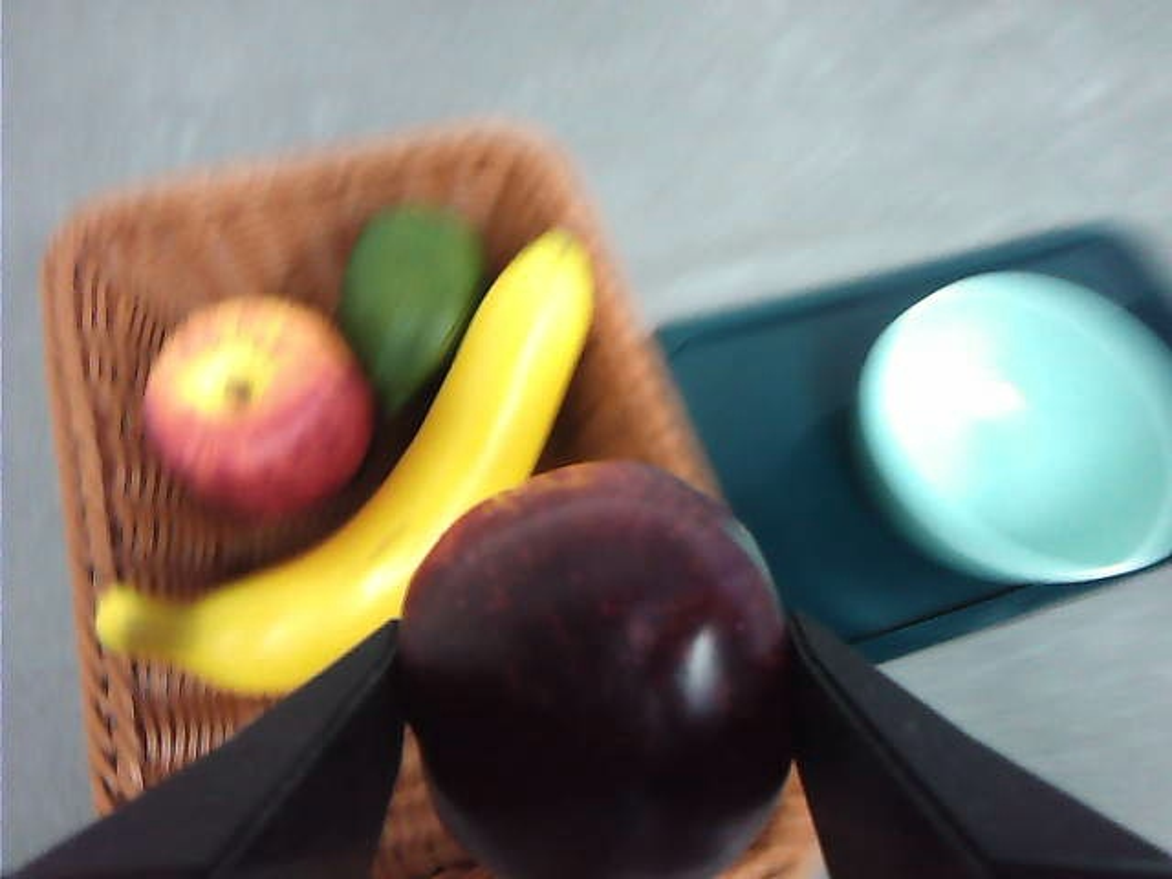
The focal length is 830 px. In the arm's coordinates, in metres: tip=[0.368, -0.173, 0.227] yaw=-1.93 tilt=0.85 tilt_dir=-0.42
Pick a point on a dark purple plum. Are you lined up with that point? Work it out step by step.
Dark purple plum: pixel (596, 669)
Spot straight below the gripper: (606, 640)
Offset right in the picture ≈ -0.003 m
Offset up in the picture ≈ -0.011 m
Picture right, in the arm's axes = (cos(yaw), sin(yaw)) = (cos(-1.93), sin(-1.93)) = (-0.352, -0.936)
Picture up, in the arm's axes = (-sin(yaw), cos(yaw)) = (0.936, -0.352)
Move = offset right × picture right + offset up × picture up = -0.003 × (-0.352, -0.936) + (-0.011) × (0.936, -0.352) = (-0.009, 0.007) m
New position = tip + move = (0.368, -0.173) + (-0.009, 0.007) = (0.359, -0.166) m
Distance to move = √((-0.009)² + 0.007²) = 0.011 m
Lined up (within 0.02 m)? 0.011 < 0.02, so yes
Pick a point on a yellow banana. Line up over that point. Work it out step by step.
Yellow banana: pixel (394, 515)
Spot straight below the gripper: (606, 640)
Offset right in the picture ≈ -0.061 m
Offset up in the picture ≈ 0.077 m
Picture right, in the arm's axes = (cos(yaw), sin(yaw)) = (cos(-1.93), sin(-1.93)) = (-0.352, -0.936)
Picture up, in the arm's axes = (-sin(yaw), cos(yaw)) = (0.936, -0.352)
Move = offset right × picture right + offset up × picture up = -0.061 × (-0.352, -0.936) + 0.077 × (0.936, -0.352) = (0.094, 0.030) m
New position = tip + move = (0.368, -0.173) + (0.094, 0.030) = (0.462, -0.143) m
Distance to move = √(0.094² + 0.030²) = 0.099 m
Lined up to begin with (within 0.02 m)? 0.099 ≥ 0.02, so no
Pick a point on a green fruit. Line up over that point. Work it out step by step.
Green fruit: pixel (412, 295)
Spot straight below the gripper: (606, 640)
Offset right in the picture ≈ -0.060 m
Offset up in the picture ≈ 0.154 m
Picture right, in the arm's axes = (cos(yaw), sin(yaw)) = (cos(-1.93), sin(-1.93)) = (-0.352, -0.936)
Picture up, in the arm's axes = (-sin(yaw), cos(yaw)) = (0.936, -0.352)
Move = offset right × picture right + offset up × picture up = -0.060 × (-0.352, -0.936) + 0.154 × (0.936, -0.352) = (0.165, 0.002) m
New position = tip + move = (0.368, -0.173) + (0.165, 0.002) = (0.533, -0.171) m
Distance to move = √(0.165² + 0.002²) = 0.165 m
Lined up to begin with (within 0.02 m)? 0.165 ≥ 0.02, so no
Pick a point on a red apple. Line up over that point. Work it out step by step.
Red apple: pixel (259, 405)
Spot straight below the gripper: (606, 640)
Offset right in the picture ≈ -0.102 m
Offset up in the picture ≈ 0.103 m
Picture right, in the arm's axes = (cos(yaw), sin(yaw)) = (cos(-1.93), sin(-1.93)) = (-0.352, -0.936)
Picture up, in the arm's axes = (-sin(yaw), cos(yaw)) = (0.936, -0.352)
Move = offset right × picture right + offset up × picture up = -0.102 × (-0.352, -0.936) + 0.103 × (0.936, -0.352) = (0.132, 0.059) m
New position = tip + move = (0.368, -0.173) + (0.132, 0.059) = (0.500, -0.114) m
Distance to move = √(0.132² + 0.059²) = 0.145 m
Lined up to begin with (within 0.02 m)? 0.145 ≥ 0.02, so no
